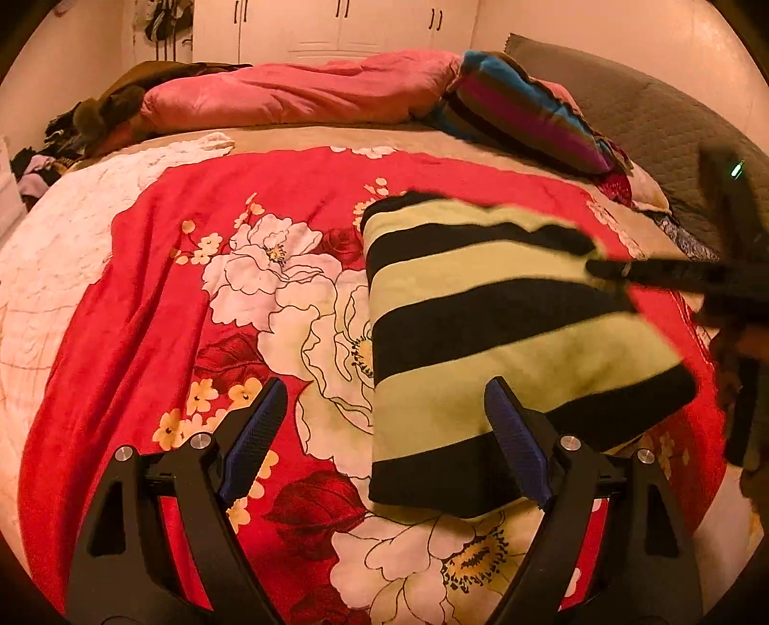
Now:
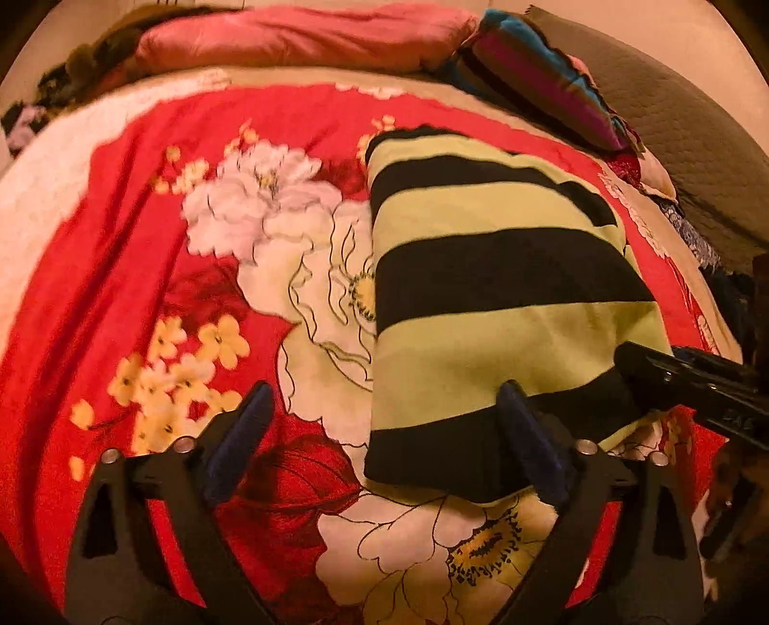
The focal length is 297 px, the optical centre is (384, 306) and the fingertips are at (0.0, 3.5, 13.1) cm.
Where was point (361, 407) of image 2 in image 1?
[364, 447]
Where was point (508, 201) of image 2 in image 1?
[481, 260]
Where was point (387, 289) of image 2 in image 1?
[381, 346]
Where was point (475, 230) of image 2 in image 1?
[454, 290]
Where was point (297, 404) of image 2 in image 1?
[313, 447]
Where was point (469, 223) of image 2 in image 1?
[449, 284]
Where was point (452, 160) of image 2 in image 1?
[434, 227]
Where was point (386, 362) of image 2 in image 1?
[383, 405]
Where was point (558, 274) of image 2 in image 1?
[528, 316]
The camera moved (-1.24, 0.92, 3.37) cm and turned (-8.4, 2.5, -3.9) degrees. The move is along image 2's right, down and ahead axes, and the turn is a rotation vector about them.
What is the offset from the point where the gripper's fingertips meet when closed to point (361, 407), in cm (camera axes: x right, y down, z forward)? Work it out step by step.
Same point in image 1: (364, 447)
Lens distortion: too large to triangulate
Estimated depth ≈ 13.4 cm
Right of the camera ≈ -1.1 cm
Down from the camera ≈ 4.8 cm
Offset = (right, down, depth) - fingertips = (-1.1, 4.8, 13.4) - (0.0, 3.5, 13.1) = (-1.1, 1.3, 0.3) cm
Between the fingers? maybe
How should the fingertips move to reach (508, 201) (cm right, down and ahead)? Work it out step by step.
Same point in image 1: (481, 260)
Lens distortion: too large to triangulate
Estimated depth ≈ 14.4 cm
Right of the camera ≈ 6.7 cm
Down from the camera ≈ -5.7 cm
Offset = (right, down, depth) - fingertips = (6.7, -5.7, 14.4) - (0.0, 3.5, 13.1) = (6.7, -9.2, 1.3) cm
Between the fingers? no
